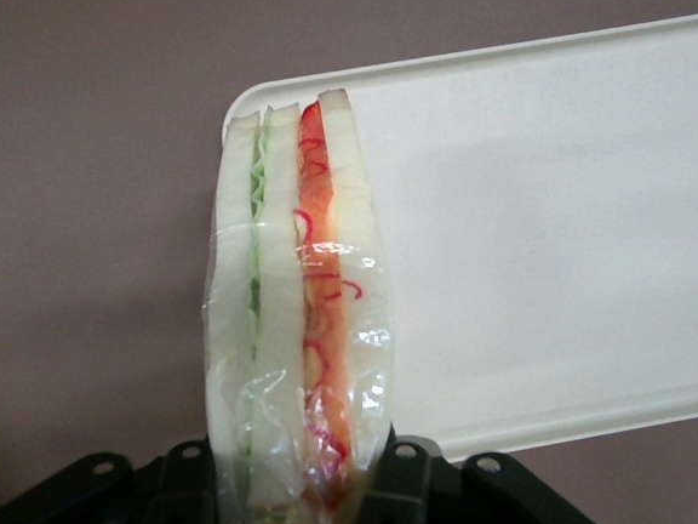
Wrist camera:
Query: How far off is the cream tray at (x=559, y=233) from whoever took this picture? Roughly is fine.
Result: About 32 centimeters from the camera.
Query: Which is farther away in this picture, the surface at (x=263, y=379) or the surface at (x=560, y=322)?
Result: The surface at (x=560, y=322) is further away.
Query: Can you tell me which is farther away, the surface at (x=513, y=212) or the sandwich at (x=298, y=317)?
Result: The surface at (x=513, y=212) is more distant.
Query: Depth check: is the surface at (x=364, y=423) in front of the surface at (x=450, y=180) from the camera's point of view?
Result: Yes.
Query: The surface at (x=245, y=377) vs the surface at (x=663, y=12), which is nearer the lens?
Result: The surface at (x=245, y=377) is closer to the camera.
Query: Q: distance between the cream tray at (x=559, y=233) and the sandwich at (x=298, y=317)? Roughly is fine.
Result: Just about 25 centimeters.
